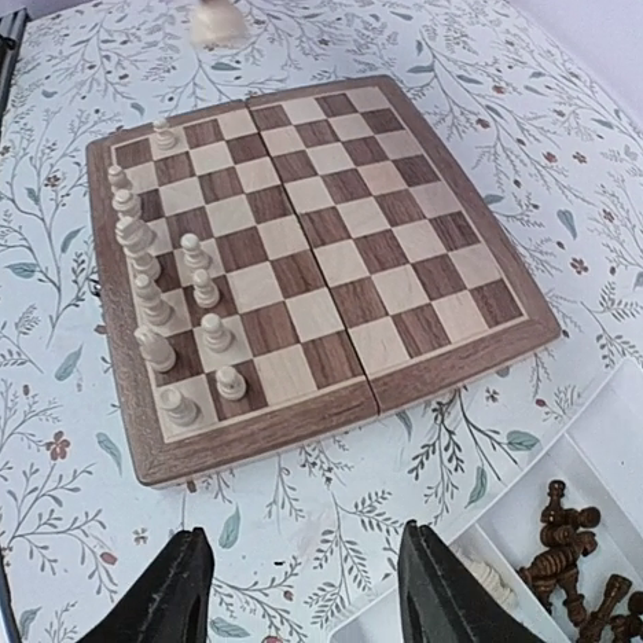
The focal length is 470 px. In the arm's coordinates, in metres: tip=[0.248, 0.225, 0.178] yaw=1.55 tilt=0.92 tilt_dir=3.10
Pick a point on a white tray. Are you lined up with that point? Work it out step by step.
White tray: pixel (625, 456)
Where the gripper would land if lowered vertically: (294, 540)
Gap right in the image ≈ 0.233 m
Gap up in the image ≈ 0.030 m
Image right, in the arm's axes = (cos(yaw), sin(yaw)) = (cos(1.55), sin(1.55)) = (0.021, 1.000)
Image up, in the arm's axes = (-sin(yaw), cos(yaw)) = (-1.000, 0.021)
Move = gap right × image right + gap up × image up = 0.233 × (0.021, 1.000) + 0.030 × (-1.000, 0.021) = (-0.025, 0.234) m
Goal = tip + move = (0.248, 0.225) + (-0.025, 0.234) = (0.223, 0.459) m
Length of the move = √((-0.025)² + 0.234²) = 0.235 m
Lined up (within 0.02 m)? 0.235 ≥ 0.02, so no
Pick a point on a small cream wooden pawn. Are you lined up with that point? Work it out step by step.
Small cream wooden pawn: pixel (154, 307)
Where the gripper would land if lowered vertically: (294, 540)
Gap right in the image ≈ -0.082 m
Gap up in the image ≈ 0.130 m
Image right, in the arm's axes = (cos(yaw), sin(yaw)) = (cos(1.55), sin(1.55)) = (0.021, 1.000)
Image up, in the arm's axes = (-sin(yaw), cos(yaw)) = (-1.000, 0.021)
Move = gap right × image right + gap up × image up = -0.082 × (0.021, 1.000) + 0.130 × (-1.000, 0.021) = (-0.132, -0.079) m
Goal = tip + move = (0.248, 0.225) + (-0.132, -0.079) = (0.116, 0.146) m
Length of the move = √((-0.132)² + (-0.079)²) = 0.154 m
Lined up (within 0.02 m)? 0.154 ≥ 0.02, so no
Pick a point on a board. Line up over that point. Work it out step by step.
Board: pixel (378, 289)
Where the gripper would land if lowered vertically: (294, 540)
Gap right in the image ≈ 0.055 m
Gap up in the image ≈ 0.150 m
Image right, in the arm's axes = (cos(yaw), sin(yaw)) = (cos(1.55), sin(1.55)) = (0.021, 1.000)
Image up, in the arm's axes = (-sin(yaw), cos(yaw)) = (-1.000, 0.021)
Move = gap right × image right + gap up × image up = 0.055 × (0.021, 1.000) + 0.150 × (-1.000, 0.021) = (-0.149, 0.058) m
Goal = tip + move = (0.248, 0.225) + (-0.149, 0.058) = (0.099, 0.283) m
Length of the move = √((-0.149)² + 0.058²) = 0.160 m
Lined up to begin with (within 0.02 m)? 0.160 ≥ 0.02, so no
